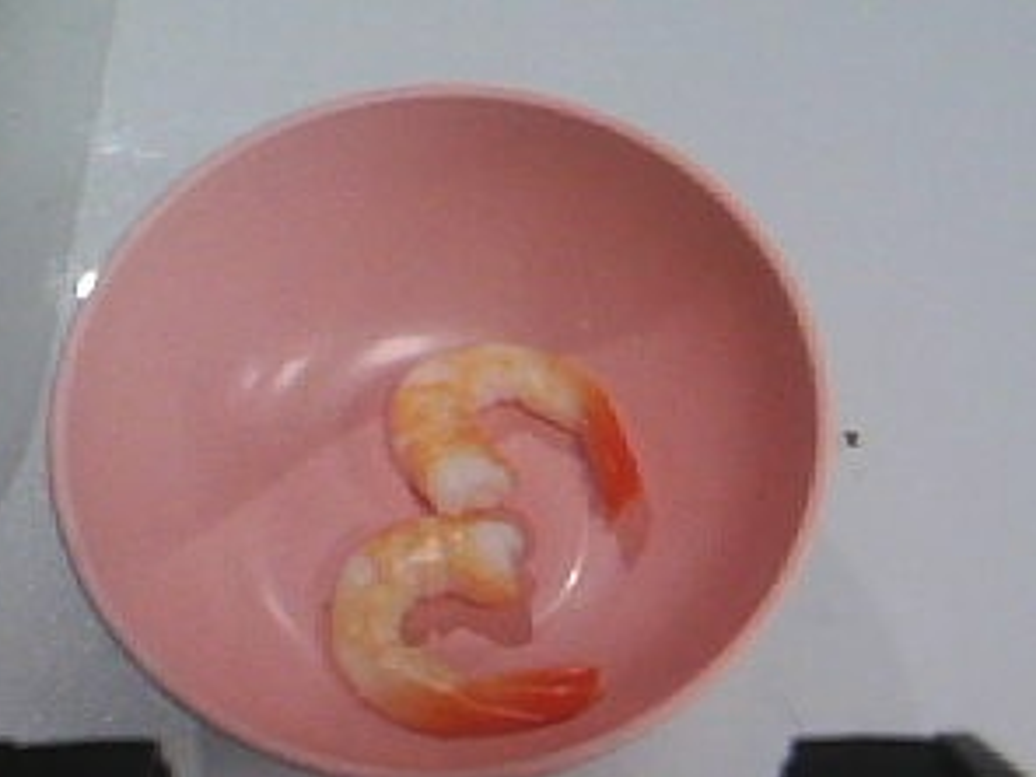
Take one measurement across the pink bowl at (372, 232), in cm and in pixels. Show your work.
True size ≈ 13.2 cm
Opposite edges: (50, 437), (824, 437)
Size in the image = 824 - 50 = 774 px
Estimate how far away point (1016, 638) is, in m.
0.33
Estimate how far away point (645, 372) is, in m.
0.34
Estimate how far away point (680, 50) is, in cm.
40.4
